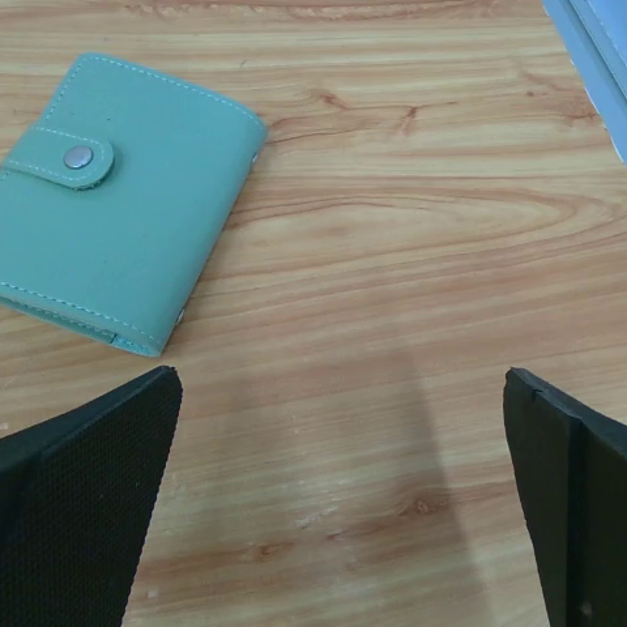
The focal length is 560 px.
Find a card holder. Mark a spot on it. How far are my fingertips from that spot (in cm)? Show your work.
Where the fingertips would meet: at (340, 384), depth ≈ 14.9 cm
Card holder: at (81, 241), depth ≈ 18.3 cm
Ahead = object depth - fingertip depth = 18.3 - 14.9 = 3.4 cm
Right of the fingertips ≈ -8.6 cm
Down from the fingertips ≈ -4.2 cm
Distance = sqrt(ahead^2 + right^2 + down^2) = sqrt(3.4^2 + (-8.6)^2 + (-4.2)^2) = 10.2 cm
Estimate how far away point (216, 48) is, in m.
0.262
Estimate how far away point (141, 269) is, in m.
0.184
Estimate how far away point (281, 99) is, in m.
0.256
